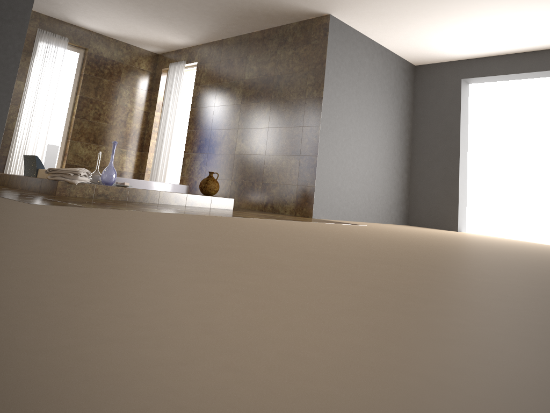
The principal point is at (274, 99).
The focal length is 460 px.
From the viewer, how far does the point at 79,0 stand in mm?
6279

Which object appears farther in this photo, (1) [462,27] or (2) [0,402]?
(1) [462,27]

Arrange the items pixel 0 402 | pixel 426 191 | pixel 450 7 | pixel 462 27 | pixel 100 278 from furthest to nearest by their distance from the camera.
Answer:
pixel 426 191 > pixel 462 27 > pixel 450 7 > pixel 100 278 > pixel 0 402

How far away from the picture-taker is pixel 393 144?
6787 mm

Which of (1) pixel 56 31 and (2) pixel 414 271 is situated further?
(1) pixel 56 31

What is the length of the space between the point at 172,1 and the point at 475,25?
380 centimetres

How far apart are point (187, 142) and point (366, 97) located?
286 centimetres

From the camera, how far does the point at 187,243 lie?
4.70ft

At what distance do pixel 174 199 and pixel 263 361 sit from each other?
4402 mm

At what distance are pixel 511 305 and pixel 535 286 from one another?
1.44 feet

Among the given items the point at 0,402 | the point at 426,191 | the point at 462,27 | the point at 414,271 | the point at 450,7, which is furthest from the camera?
the point at 426,191

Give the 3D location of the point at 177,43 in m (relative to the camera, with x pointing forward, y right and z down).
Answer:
(7.70, -1.62, -0.92)

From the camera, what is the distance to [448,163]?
6756 mm

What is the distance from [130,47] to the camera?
801 centimetres

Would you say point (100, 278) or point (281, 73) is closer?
point (100, 278)

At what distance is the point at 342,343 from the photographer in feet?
1.85

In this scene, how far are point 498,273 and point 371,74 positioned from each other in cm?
505

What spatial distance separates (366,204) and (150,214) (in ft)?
13.1

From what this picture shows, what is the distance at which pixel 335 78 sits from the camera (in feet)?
19.1

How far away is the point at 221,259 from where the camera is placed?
117cm

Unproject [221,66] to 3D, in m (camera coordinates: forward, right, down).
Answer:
(7.09, -0.82, -0.50)

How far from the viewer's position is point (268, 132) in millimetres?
6086

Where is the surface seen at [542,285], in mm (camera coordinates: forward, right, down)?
(1359, 784, 545)
